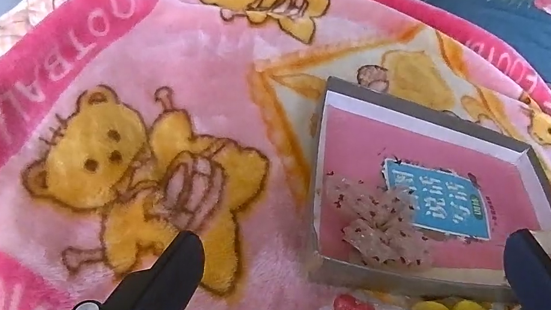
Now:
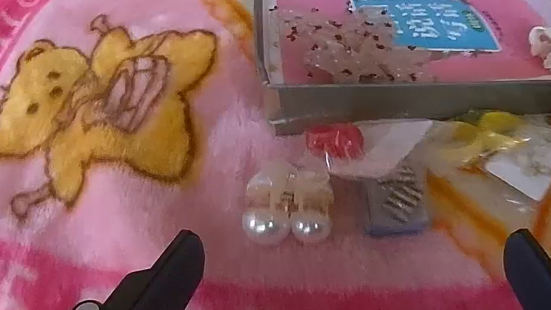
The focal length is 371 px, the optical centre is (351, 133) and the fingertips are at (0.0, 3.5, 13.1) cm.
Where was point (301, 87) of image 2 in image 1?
[340, 262]
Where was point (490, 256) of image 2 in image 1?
out of view
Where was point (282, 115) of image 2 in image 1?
[317, 272]
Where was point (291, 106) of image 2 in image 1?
[327, 270]
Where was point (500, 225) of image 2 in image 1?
out of view
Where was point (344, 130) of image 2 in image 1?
[364, 307]
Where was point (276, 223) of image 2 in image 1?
out of view
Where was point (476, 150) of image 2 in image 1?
out of view
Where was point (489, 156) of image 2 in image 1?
out of view
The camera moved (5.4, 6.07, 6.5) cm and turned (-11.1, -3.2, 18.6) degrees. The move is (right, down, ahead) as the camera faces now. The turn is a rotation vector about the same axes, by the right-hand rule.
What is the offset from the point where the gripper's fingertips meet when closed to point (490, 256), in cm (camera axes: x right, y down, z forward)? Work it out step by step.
In image 1: out of view, so can't triangulate
Depth ~ 18.2 cm
Right of the camera ~ 7.4 cm
Down from the camera ~ 6.6 cm
From the fingertips = (right, down, depth) - fingertips = (7.4, 6.6, 18.2) - (0.0, 3.5, 13.1) = (7.4, 3.1, 5.1) cm
If I closed now, would that point be between the fingertips? no
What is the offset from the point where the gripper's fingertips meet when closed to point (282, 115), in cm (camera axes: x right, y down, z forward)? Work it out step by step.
In image 1: (317, 272)
Lens distortion: small
Without the rotation = (317, 272) rotated by (11.1, 3.2, -18.6) degrees = (371, 196)
Shift in x = 371 - 282 = 89 px
Pixels from centre = 371 - 351 = 20 px
Depth = (focal length * move right - pixels from centre * move ahead) / shift = (371 * 5.4 - 20 * 6.5) / 89 = (2003.4 - 130) / 89 = 1873.4 / 89 = 21.0 cm
Right of the camera = (x - centre x) * depth / focal length = (282 - 351) * 21.0 / 371 = -3.9 cm
Down from the camera = (y - centre y) * depth / focal length = (115 - 133) * 21.0 / 371 = -1.0 cm
From the fingertips = (right, down, depth) - fingertips = (-3.9, -1.0, 21.0) - (0.0, 3.5, 13.1) = (-3.9, -4.5, 7.9) cm
If I closed now, would that point be between the fingertips? no
